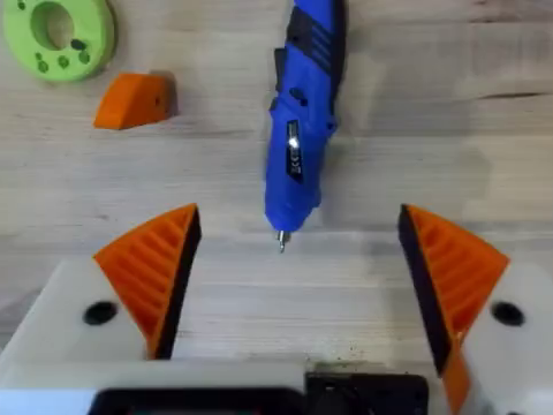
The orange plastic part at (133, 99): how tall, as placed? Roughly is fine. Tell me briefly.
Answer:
Its top is 0.09 meters up.
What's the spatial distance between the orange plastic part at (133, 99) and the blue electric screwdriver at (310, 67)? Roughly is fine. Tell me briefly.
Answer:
Close to 0.13 meters.
